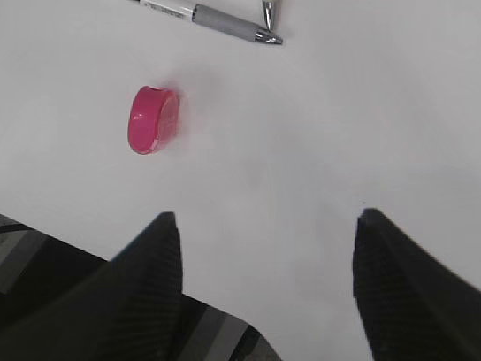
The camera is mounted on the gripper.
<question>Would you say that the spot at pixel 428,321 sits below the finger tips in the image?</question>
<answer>Yes</answer>
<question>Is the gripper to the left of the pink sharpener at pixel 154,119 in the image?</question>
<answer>No</answer>
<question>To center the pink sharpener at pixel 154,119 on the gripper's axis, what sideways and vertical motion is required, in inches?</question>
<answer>Left by 2.5 in, down by 1.0 in</answer>
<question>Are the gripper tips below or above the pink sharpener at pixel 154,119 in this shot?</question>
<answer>Below</answer>
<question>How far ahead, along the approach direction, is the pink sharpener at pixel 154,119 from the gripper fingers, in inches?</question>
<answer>5.5 in</answer>
